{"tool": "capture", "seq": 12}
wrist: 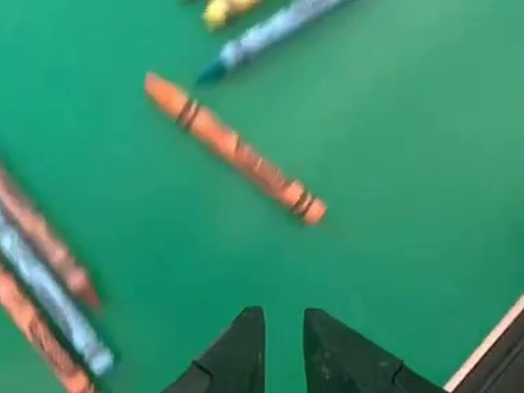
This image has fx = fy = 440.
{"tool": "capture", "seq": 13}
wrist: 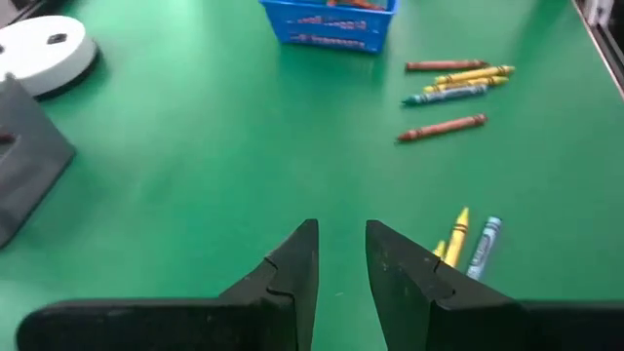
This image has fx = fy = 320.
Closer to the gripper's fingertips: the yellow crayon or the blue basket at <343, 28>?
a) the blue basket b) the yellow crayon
b) the yellow crayon
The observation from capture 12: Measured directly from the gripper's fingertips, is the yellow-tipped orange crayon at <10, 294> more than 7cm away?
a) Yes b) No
a) Yes
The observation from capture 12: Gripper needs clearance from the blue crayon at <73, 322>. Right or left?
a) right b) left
a) right
